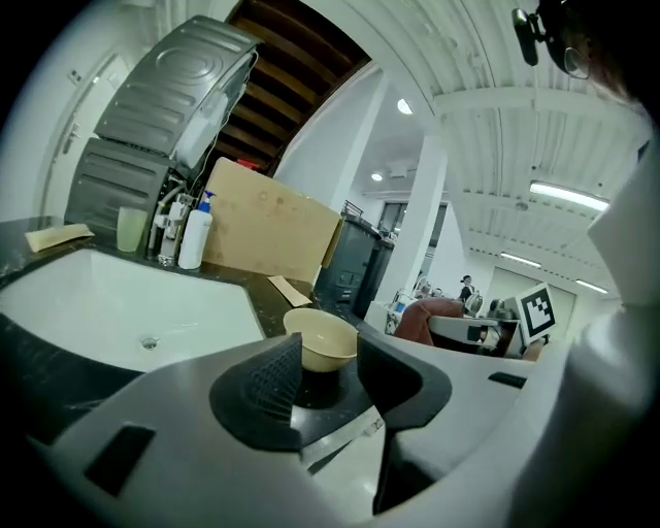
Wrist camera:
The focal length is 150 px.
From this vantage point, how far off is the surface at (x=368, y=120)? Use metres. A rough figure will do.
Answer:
The depth is 0.87 metres.
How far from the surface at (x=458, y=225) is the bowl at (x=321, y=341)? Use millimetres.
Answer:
That's roughly 4495 millimetres.
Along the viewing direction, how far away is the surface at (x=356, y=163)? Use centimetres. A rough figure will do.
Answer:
Looks like 91 centimetres.
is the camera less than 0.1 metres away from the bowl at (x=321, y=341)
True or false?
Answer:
False
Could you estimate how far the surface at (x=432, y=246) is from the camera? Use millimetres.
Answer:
Somewhere near 5346 millimetres.
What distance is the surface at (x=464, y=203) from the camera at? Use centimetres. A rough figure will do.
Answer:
Approximately 258 centimetres.
